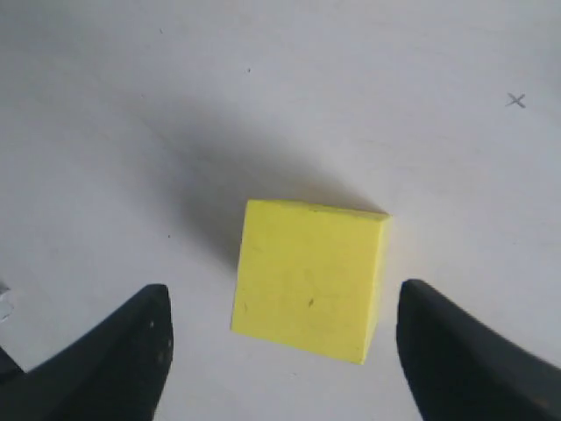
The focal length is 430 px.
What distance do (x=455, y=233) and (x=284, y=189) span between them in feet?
0.312

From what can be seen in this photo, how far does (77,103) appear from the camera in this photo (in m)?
0.300

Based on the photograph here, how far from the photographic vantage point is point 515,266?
215 millimetres

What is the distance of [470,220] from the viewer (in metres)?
0.222

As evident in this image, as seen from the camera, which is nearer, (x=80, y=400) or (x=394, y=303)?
(x=80, y=400)

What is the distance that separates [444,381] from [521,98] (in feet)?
0.568

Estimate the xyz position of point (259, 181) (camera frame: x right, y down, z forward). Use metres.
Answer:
(-0.012, -0.007, 0.258)

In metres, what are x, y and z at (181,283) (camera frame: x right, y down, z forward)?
(-0.062, 0.057, 0.272)

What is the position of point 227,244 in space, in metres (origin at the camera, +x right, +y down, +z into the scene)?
(-0.031, 0.031, 0.263)

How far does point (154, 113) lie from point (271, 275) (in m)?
0.149

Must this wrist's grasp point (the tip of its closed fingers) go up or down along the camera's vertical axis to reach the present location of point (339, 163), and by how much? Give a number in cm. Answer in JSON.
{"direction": "up", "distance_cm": 5.0}

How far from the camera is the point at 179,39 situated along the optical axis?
27.7 centimetres

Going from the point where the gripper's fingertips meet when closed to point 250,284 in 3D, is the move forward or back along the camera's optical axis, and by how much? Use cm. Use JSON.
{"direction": "forward", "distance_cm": 7.1}

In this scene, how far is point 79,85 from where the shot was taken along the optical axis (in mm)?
300

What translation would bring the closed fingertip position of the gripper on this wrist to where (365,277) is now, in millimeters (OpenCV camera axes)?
(34, 1, 56)

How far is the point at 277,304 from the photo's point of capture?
0.187 meters

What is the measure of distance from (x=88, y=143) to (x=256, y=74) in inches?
5.00

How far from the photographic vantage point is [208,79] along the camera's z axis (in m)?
0.270

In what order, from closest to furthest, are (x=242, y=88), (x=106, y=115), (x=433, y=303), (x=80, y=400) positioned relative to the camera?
(x=80, y=400)
(x=433, y=303)
(x=242, y=88)
(x=106, y=115)

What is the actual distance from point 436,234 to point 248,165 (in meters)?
0.113

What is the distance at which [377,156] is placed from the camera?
0.777 feet

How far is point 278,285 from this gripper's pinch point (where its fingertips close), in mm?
68

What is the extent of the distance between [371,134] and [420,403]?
157mm

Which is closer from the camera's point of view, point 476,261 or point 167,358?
point 167,358

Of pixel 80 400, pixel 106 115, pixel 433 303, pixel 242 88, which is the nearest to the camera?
pixel 80 400

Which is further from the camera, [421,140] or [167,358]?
[421,140]

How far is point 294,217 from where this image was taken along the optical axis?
18.6cm
